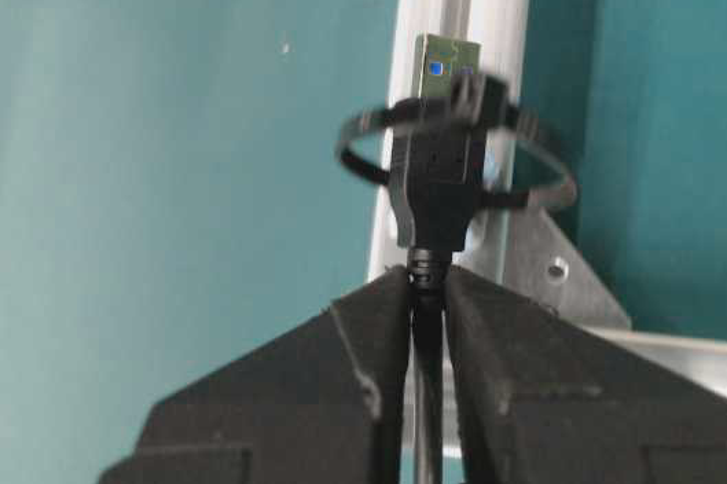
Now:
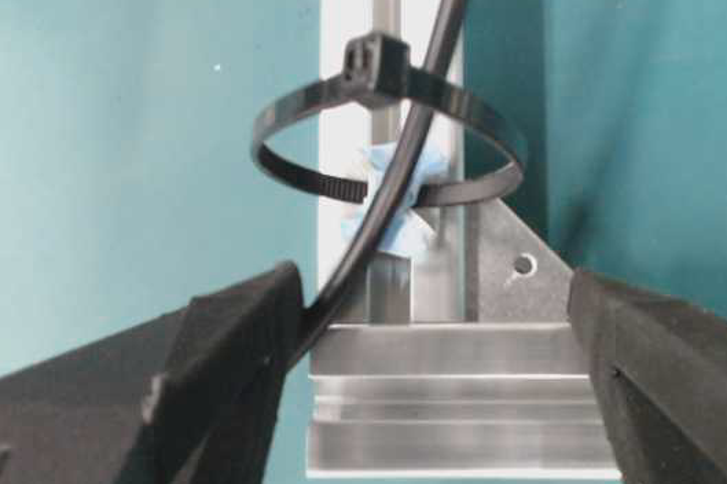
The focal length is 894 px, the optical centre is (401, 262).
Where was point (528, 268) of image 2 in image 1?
[561, 273]
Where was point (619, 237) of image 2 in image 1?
[640, 250]
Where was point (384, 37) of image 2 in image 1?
[487, 76]
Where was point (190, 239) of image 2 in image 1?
[243, 208]
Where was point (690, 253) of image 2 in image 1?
[703, 272]
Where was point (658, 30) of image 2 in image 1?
[699, 60]
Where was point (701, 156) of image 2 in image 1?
[724, 183]
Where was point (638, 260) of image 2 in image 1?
[655, 273]
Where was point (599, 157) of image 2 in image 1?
[631, 173]
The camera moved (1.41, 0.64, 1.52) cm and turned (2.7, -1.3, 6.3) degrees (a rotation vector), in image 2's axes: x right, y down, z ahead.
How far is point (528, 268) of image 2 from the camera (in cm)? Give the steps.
Same point in image 1: (561, 273)
Lens distortion: small
Corrected for the turn = (561, 273) rotated by (-2.7, 1.3, -6.3) degrees = (585, 296)
Disparity in x = 585 - 528 = 57 px
Pixels from centre = 585 - 401 = 184 px
Depth = (focal length × move right - pixels from centre × move ahead) / disparity = (894 × 1.41 - 184 × 1.52) / 57 = (1260.54 - 279.68) / 57 = 980.86 / 57 = 17.2 cm
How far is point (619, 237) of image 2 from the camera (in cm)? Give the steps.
Same point in image 1: (640, 250)
Lens distortion: small
Corrected for the turn = (640, 250) rotated by (-2.7, 1.3, -6.3) degrees = (661, 265)
Disparity in x = 661 - 619 = 42 px
Pixels from centre = 661 - 401 = 260 px
Depth = (focal length × move right - pixels from centre × move ahead) / disparity = (894 × 1.41 - 260 × 1.52) / 42 = (1260.54 - 395.2) / 42 = 865.34 / 42 = 20.6 cm
